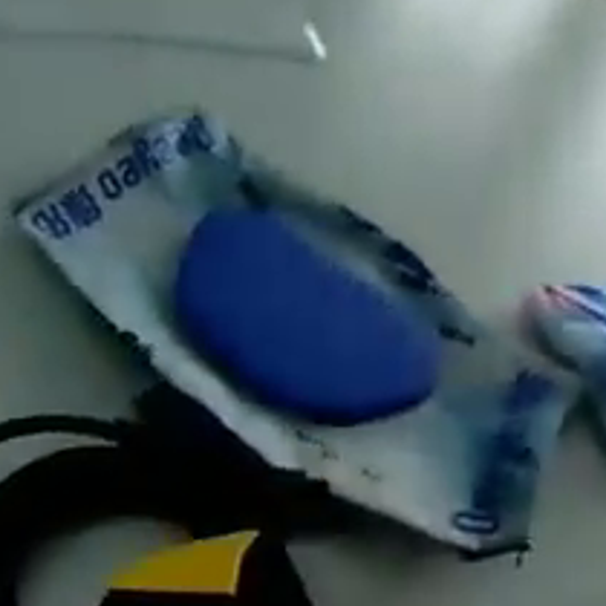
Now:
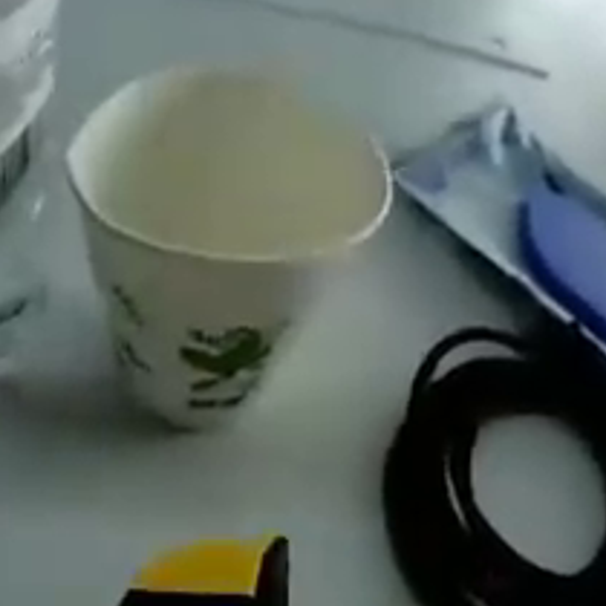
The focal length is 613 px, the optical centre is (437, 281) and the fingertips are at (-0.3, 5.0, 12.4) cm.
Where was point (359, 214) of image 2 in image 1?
out of view
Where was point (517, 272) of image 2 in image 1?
[140, 327]
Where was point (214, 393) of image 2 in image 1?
out of view
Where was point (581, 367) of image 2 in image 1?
[201, 456]
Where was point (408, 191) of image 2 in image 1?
[33, 237]
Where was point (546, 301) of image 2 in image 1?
[175, 362]
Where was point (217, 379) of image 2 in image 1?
out of view
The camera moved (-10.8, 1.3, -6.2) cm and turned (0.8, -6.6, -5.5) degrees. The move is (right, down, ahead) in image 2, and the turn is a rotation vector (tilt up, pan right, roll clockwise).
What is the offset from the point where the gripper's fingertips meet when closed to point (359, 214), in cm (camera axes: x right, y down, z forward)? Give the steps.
Same point in image 1: out of view, so can't triangulate
Estimated depth ≈ 14.4 cm
Right of the camera = (x − centre x) × depth / focal length = (359 − 437) × 14.4 / 613 = -1.8 cm
Down from the camera = (y − centre y) × depth / focal length = (214 − 281) × 14.4 / 613 = -1.6 cm
Offset = (right, down, depth) − fingertips = (-1.8, -1.6, 14.4) − (-0.3, 5.0, 12.4) = (-1.5, -6.6, 2.0) cm
If I closed now, would that point be between the fingertips? no
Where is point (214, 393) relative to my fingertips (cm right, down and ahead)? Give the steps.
Same point in image 1: out of view, so can't triangulate
Estimated depth ≈ 14.8 cm
Right of the camera ≈ -5.7 cm
Down from the camera ≈ 2.9 cm
Offset = (right, down, depth) − fingertips = (-5.7, 2.9, 14.8) − (-0.3, 5.0, 12.4) = (-5.4, -2.1, 2.4) cm
If I closed now, would that point be between the fingertips? no
